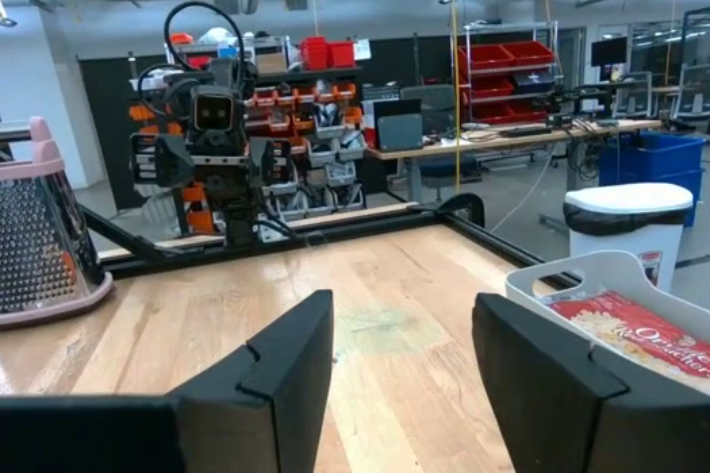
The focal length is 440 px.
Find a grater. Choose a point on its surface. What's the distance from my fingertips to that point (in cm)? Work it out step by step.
Where the fingertips would meet: pixel (402, 309), depth: about 10.9 cm
Grater: pixel (42, 281), depth: about 55.8 cm
Forward = object depth - fingertip depth = 55.8 - 10.9 = 44.9 cm
Right of the fingertips: about -41.6 cm
Down from the fingertips: about 4.2 cm
Straight-line distance = sqrt(forward^2 + right^2 + down^2) = sqrt(44.9^2 + (-41.6)^2 + 4.2^2) = 61.4 cm
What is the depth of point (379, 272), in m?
0.619
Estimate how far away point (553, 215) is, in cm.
312.1
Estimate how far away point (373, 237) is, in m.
0.771
